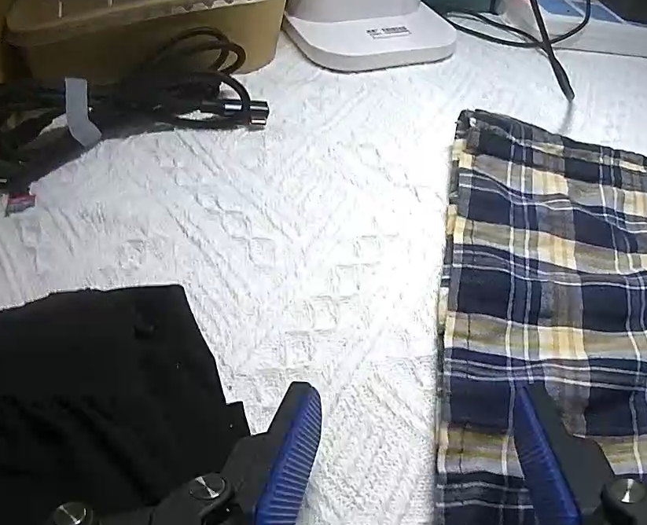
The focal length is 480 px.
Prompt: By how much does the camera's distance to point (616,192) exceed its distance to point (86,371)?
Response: Approximately 7.0 cm.

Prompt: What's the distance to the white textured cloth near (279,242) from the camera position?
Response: 18.7 cm or so.

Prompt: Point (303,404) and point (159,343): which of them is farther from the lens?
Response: Looks like point (159,343).

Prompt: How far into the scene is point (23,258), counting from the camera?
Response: I'd estimate 17.7 cm.

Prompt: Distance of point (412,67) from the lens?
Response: 27.2 cm, roughly.

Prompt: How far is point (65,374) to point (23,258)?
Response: They're about 7.9 cm apart.

